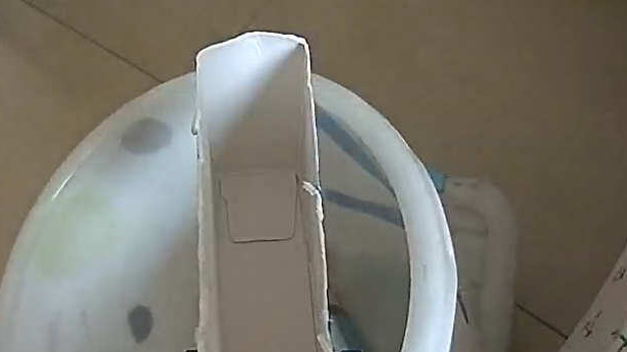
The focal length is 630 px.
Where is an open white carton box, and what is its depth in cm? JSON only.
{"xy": [261, 298], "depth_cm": 10.9}
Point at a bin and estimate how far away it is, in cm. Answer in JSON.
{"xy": [67, 248], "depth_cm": 26.9}
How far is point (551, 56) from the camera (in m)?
0.519
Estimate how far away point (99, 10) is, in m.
0.826
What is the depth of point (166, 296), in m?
0.326
